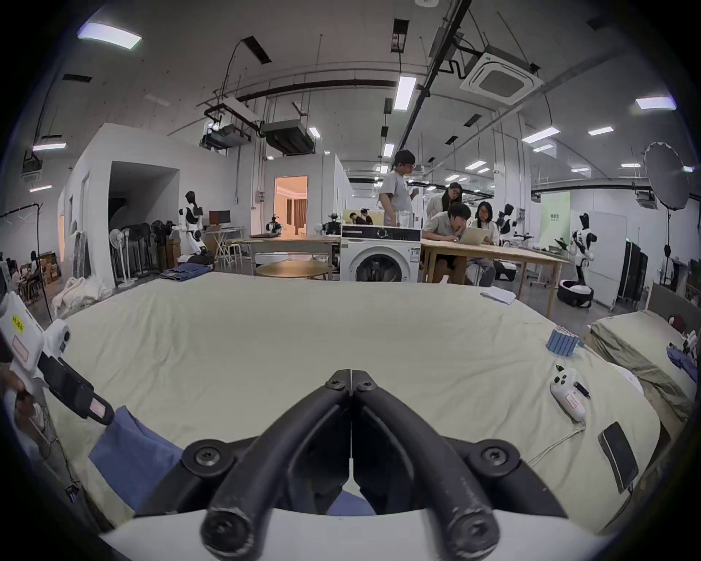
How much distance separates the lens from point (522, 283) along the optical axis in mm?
2070

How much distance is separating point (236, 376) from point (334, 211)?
21.213 ft

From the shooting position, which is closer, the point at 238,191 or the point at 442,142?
the point at 238,191

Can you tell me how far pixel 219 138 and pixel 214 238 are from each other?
291.8 centimetres

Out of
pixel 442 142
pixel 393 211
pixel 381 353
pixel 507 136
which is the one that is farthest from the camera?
pixel 442 142

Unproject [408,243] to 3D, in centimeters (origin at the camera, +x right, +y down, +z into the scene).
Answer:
(41.3, -26.8, 143.1)

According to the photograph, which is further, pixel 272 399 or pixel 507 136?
pixel 507 136

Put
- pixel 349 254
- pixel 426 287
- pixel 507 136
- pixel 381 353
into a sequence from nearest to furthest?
pixel 381 353 → pixel 426 287 → pixel 349 254 → pixel 507 136

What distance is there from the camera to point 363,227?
1.434 meters

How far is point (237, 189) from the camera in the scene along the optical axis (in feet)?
17.395

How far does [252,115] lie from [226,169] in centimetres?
224.9

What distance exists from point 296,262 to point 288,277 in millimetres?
634

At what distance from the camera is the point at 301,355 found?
0.427 meters

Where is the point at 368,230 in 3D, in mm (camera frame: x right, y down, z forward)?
(130, -352, 1432)

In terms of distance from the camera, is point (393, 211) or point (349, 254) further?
point (393, 211)

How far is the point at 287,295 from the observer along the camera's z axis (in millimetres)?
799

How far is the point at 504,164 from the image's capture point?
4.581 meters

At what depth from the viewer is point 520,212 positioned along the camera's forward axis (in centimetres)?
467.7

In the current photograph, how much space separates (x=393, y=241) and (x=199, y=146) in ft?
18.946

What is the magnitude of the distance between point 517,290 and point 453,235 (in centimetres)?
215.9

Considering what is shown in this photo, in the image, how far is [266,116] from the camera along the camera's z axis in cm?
467.4

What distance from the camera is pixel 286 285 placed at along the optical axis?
37.05 inches

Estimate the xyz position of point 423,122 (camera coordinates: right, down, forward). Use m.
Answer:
(2.837, -6.128, 6.208)
